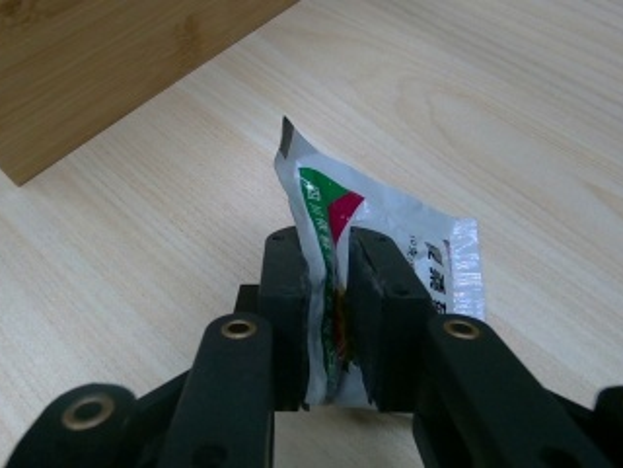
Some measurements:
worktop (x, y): (x=559, y=117)
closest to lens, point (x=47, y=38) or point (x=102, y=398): point (x=102, y=398)
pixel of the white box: no white box in this image
